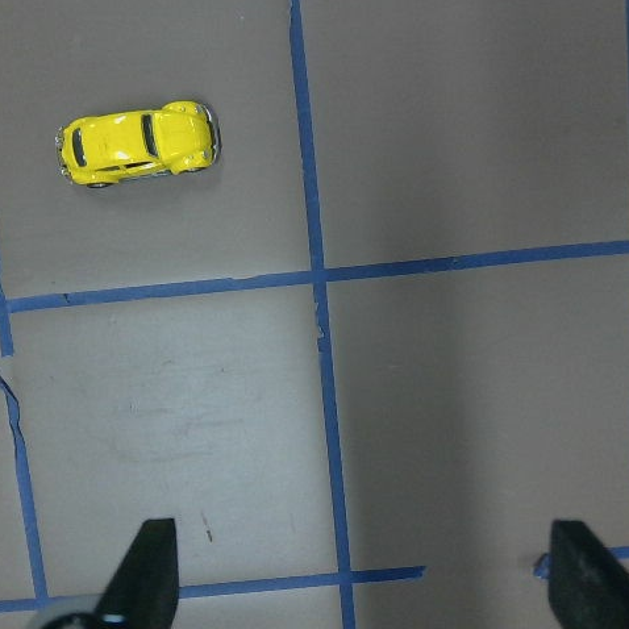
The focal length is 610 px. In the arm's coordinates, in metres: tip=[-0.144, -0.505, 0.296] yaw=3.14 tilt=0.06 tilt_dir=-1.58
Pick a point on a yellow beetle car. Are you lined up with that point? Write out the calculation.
Yellow beetle car: at (111, 149)
Going straight down, the gripper lands at: (331, 369)
Error right in the image ≈ -0.147 m
Error up in the image ≈ 0.161 m
Image right, in the arm's axes = (cos(yaw), sin(yaw)) = (cos(3.14), sin(3.14)) = (-1.000, 0.002)
Image up, in the arm's axes = (-sin(yaw), cos(yaw)) = (-0.002, -1.000)
Move = error right · image right + error up · image up = -0.147 · (-1.000, 0.002) + 0.161 · (-0.002, -1.000) = (0.147, -0.161) m
Goal = tip + move = (-0.144, -0.505) + (0.147, -0.161) = (0.003, -0.666) m
Length of the move = √(0.147² + (-0.161)²) = 0.218 m
Lined up (within 0.02 m)? 0.218 ≥ 0.02, so no
